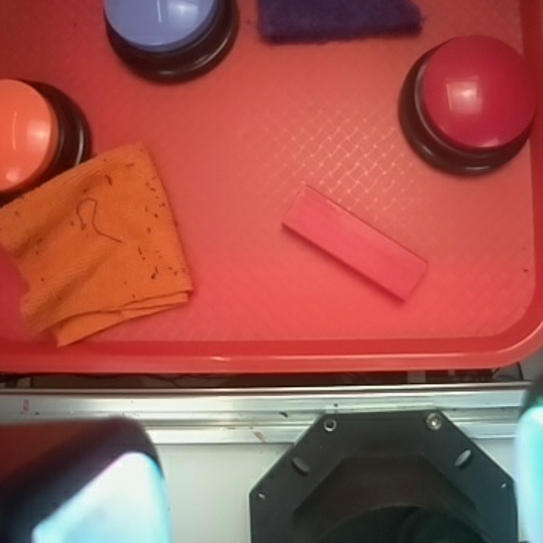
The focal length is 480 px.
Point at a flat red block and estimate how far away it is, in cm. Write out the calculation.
Pixel: (354, 242)
Endpoints: (293, 204), (418, 284)
Span in the image = √((418 - 293)² + (284 - 204)²) = 148 px
Real span ≈ 9.0 cm
Depth = focal length · real span / span in the image = 480 · 9.0 / 148 = 29.2 cm
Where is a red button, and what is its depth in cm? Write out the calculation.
Pixel: (472, 96)
Endpoints: (415, 84), (536, 104)
Span in the image = √((536 - 415)² + (104 - 84)²) = 123 px
Real span ≈ 7.3 cm
Depth = focal length · real span / span in the image = 480 · 7.3 / 123 = 28.5 cm
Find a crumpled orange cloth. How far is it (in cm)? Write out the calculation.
Pixel: (95, 239)
Endpoints: (21, 275), (173, 217)
Span in the image = √((173 - 21)² + (275 - 217)²) = 163 px
Real span ≈ 9.7 cm
Depth = focal length · real span / span in the image = 480 · 9.7 / 163 = 28.6 cm
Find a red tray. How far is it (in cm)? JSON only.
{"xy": [249, 337], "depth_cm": 29.8}
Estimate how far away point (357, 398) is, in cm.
27.6
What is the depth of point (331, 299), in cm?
30.0
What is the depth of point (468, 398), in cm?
28.0
